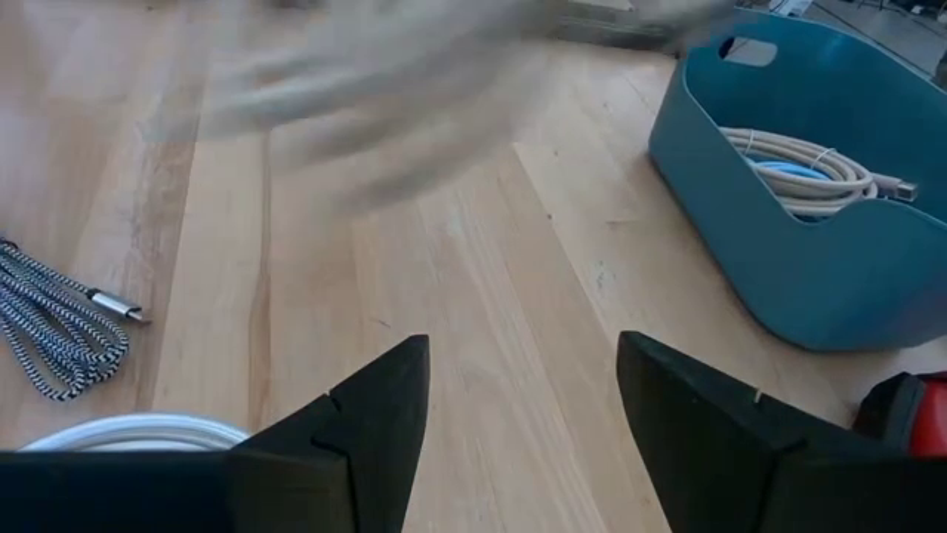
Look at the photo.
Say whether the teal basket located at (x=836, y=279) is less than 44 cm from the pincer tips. yep
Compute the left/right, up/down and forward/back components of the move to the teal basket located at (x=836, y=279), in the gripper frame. right: 19.4 cm, down: 4.3 cm, forward: 15.4 cm
